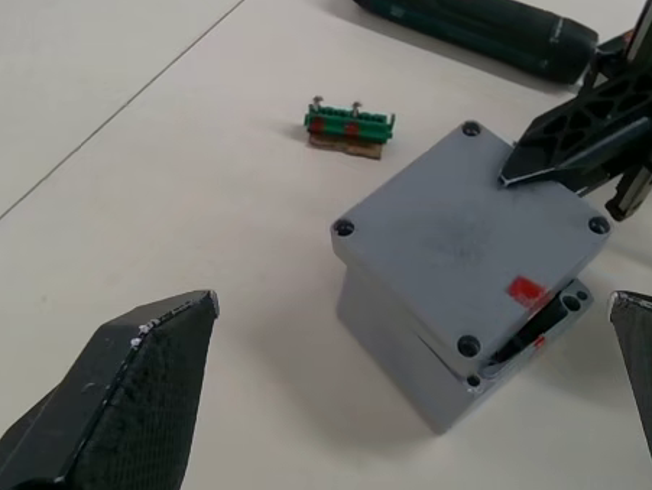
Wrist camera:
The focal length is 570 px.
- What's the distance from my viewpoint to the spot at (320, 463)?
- Around 0.207 meters
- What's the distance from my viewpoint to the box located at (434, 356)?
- Around 0.194 meters
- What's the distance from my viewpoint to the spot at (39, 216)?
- Around 0.266 meters
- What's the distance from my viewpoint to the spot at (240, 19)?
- Around 0.384 meters
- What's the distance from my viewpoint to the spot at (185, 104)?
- Around 0.324 meters
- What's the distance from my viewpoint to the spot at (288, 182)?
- Around 0.296 meters
